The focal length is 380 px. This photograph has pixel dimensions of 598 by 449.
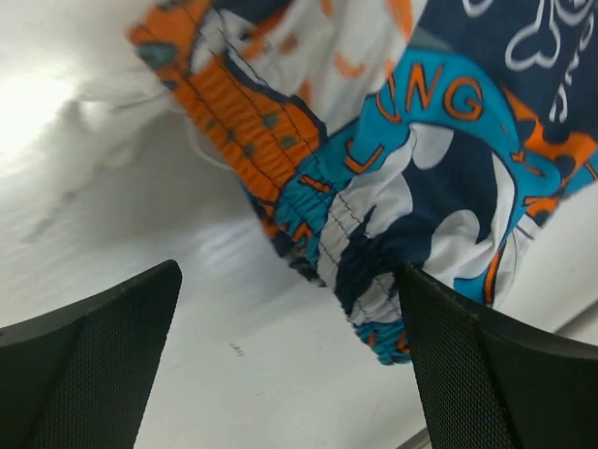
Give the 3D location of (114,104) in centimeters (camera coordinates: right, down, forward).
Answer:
(-7.1, -4.6, 14.6)

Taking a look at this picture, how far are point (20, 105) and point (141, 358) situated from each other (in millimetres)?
101

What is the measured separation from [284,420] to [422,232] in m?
0.165

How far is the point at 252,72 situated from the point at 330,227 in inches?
2.26

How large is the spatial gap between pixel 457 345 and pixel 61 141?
152mm

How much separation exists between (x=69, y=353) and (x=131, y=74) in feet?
0.355

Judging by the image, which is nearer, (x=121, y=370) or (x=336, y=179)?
(x=121, y=370)

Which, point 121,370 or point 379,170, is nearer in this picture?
point 121,370

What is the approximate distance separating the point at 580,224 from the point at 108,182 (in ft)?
1.033

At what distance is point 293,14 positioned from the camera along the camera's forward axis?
0.117 m

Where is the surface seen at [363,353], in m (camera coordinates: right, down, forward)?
(0.041, 0.083, 0.242)

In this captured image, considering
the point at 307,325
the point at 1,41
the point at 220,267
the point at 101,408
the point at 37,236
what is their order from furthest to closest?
1. the point at 307,325
2. the point at 220,267
3. the point at 37,236
4. the point at 1,41
5. the point at 101,408

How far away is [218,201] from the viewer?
0.569 ft

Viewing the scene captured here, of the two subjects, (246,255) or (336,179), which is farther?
(246,255)

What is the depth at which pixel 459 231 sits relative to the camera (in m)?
0.142

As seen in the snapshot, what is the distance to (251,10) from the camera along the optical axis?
0.383ft

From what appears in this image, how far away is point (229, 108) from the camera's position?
0.400 ft

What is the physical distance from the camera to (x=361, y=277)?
5.47 inches

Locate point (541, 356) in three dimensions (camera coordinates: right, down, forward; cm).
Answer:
(3.9, 2.2, 6.1)

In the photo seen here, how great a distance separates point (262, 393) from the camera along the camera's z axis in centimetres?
22.3

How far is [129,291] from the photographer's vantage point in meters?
0.108

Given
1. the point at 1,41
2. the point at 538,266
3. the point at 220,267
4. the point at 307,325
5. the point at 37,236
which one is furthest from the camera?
the point at 538,266

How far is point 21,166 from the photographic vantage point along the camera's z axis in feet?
0.466
